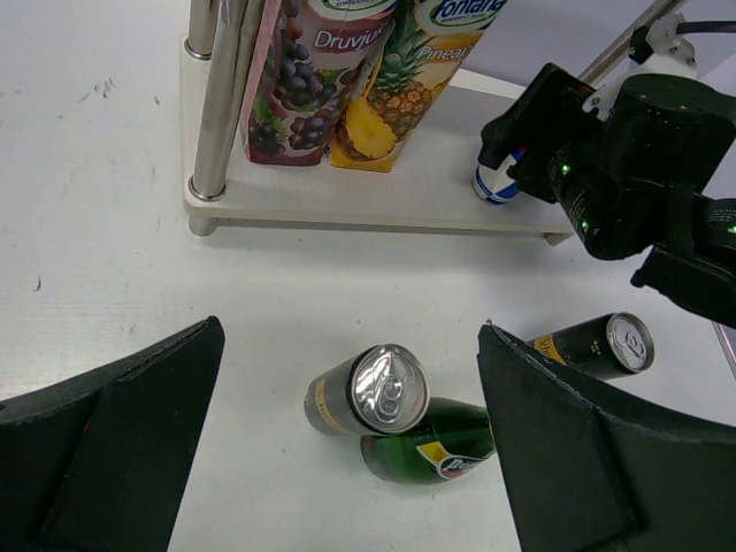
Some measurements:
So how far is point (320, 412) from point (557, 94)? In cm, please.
31.9
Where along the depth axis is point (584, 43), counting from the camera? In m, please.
0.681
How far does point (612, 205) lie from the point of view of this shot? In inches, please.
12.0
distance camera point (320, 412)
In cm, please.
35.5
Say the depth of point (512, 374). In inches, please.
4.5
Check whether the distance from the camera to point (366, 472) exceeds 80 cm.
no
